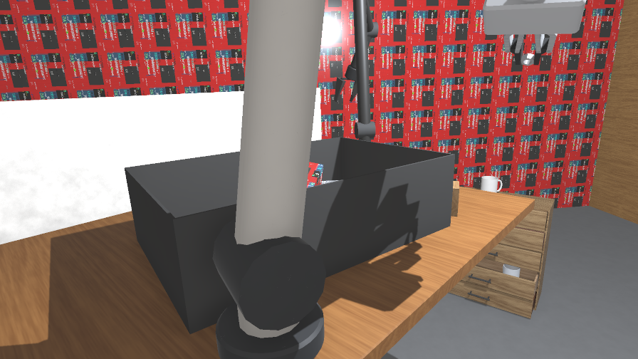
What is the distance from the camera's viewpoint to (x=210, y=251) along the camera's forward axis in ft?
1.594

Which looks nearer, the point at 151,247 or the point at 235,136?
the point at 151,247

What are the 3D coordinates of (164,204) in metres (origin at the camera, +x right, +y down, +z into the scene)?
(-0.359, 0.057, 0.822)

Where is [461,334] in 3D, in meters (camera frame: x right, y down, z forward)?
(0.719, 0.784, 1.794)

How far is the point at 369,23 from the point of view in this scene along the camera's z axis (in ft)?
4.149

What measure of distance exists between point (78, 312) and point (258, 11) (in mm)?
523

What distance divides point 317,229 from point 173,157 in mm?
665

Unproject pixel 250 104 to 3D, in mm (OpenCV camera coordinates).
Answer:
(-75, -81, 385)

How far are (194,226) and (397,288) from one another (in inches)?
13.34

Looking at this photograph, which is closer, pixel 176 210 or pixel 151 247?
pixel 151 247

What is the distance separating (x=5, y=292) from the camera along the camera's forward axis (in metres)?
0.613

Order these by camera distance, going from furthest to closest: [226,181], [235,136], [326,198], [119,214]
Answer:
[235,136] > [119,214] > [226,181] > [326,198]

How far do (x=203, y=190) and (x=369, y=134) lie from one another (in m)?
0.552

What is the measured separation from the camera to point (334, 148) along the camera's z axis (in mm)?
1088

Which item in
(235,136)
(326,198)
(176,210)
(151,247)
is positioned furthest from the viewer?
(235,136)

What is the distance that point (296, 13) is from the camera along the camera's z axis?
359mm

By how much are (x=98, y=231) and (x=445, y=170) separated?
834mm

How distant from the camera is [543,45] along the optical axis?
57.6cm

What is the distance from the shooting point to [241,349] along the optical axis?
0.411 meters

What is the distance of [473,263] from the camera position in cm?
69.0

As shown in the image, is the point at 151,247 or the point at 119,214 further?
the point at 119,214

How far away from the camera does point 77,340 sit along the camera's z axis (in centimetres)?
48.7

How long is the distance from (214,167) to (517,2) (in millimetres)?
693
